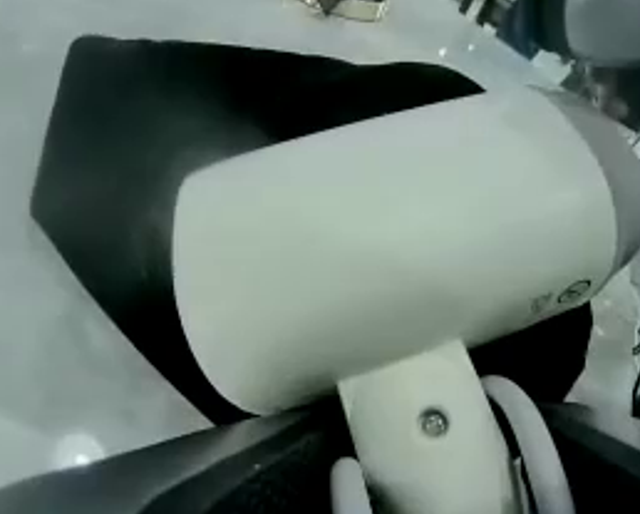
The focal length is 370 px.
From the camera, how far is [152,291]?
178 millimetres

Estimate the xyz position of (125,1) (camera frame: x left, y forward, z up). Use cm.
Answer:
(19.8, 31.1, 23.2)

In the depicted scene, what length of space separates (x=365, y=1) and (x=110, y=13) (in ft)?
0.944

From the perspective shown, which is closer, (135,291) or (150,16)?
(135,291)

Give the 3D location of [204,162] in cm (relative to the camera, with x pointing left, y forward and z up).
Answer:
(7.0, 22.6, 5.5)

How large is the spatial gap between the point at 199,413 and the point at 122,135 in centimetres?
16.2

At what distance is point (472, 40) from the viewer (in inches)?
20.98

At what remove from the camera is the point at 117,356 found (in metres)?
0.162

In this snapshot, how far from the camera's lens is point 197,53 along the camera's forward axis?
0.911 feet

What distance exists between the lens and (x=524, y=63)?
0.563 metres

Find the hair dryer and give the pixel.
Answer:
(395, 247)

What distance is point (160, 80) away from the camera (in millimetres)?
252

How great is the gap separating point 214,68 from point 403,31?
12.05 inches

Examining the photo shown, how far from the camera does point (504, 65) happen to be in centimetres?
51.0

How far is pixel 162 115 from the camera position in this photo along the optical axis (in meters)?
0.236

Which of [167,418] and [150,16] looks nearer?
[167,418]

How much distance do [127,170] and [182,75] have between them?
97 mm

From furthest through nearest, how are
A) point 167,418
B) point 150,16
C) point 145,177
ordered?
1. point 150,16
2. point 145,177
3. point 167,418
